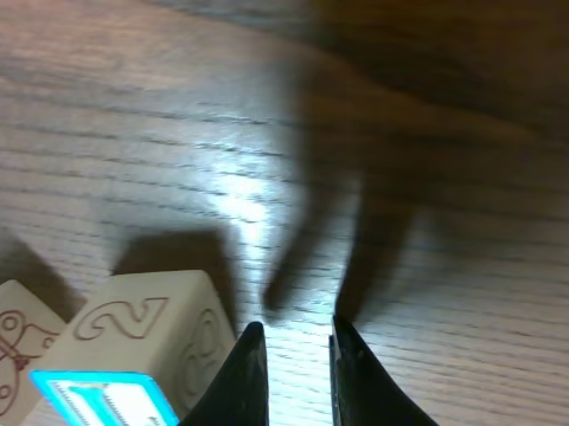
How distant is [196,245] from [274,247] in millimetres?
19

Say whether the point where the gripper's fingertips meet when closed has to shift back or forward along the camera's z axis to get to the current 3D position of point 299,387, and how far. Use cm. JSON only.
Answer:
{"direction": "forward", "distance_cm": 1.8}

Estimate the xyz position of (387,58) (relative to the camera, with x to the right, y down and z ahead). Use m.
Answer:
(0.017, -0.026, 0.064)

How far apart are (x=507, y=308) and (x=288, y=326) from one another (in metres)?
0.05

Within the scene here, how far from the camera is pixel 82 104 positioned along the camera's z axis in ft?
0.26

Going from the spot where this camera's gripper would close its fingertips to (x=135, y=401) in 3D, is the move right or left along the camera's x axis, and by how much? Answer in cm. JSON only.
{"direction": "left", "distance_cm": 3.1}

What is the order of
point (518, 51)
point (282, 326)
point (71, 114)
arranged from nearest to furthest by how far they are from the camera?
1. point (518, 51)
2. point (71, 114)
3. point (282, 326)

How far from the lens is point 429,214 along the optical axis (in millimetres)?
77

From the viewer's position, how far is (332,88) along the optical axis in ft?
0.22

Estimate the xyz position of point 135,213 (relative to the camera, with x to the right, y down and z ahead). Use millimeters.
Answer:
(-35, 0, 91)

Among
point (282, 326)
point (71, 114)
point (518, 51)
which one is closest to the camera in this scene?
point (518, 51)

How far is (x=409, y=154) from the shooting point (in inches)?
2.80

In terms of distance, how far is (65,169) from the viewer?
8.8 cm

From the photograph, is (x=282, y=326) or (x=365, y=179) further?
(x=282, y=326)

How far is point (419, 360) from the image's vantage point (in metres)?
0.10

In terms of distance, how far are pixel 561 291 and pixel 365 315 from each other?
0.137ft

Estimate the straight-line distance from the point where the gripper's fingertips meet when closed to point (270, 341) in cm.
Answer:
1.1

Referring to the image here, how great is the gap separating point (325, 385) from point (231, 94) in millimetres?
85

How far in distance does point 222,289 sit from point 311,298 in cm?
2.3

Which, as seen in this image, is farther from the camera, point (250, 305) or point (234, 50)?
point (250, 305)

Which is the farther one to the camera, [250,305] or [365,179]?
[250,305]

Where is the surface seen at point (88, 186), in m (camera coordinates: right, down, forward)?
(-0.046, -0.006, 0.089)

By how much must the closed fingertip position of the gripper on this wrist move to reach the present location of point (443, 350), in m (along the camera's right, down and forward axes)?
(0.039, 0.000, 0.000)

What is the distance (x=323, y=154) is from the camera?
7.4 centimetres

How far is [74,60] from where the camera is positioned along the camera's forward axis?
0.243 feet

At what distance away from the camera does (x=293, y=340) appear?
103 millimetres

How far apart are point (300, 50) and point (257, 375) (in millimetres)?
61
